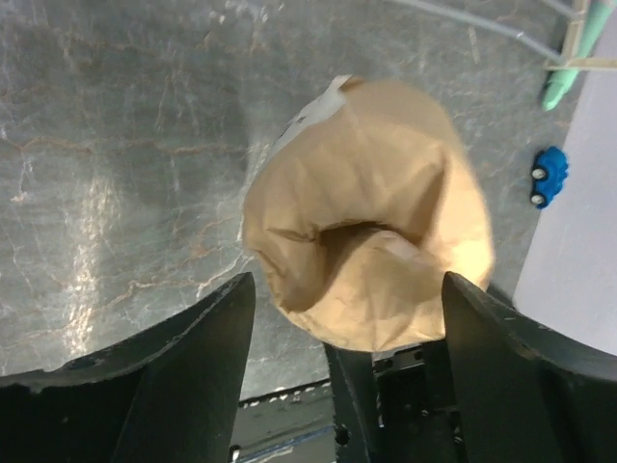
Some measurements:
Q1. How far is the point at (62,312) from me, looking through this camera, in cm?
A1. 26.0cm.

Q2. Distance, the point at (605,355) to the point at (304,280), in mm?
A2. 115mm.

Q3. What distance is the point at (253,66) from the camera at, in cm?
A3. 28.6cm.

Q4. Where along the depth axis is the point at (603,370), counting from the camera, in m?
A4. 0.062m.

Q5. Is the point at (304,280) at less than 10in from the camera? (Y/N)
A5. Y.

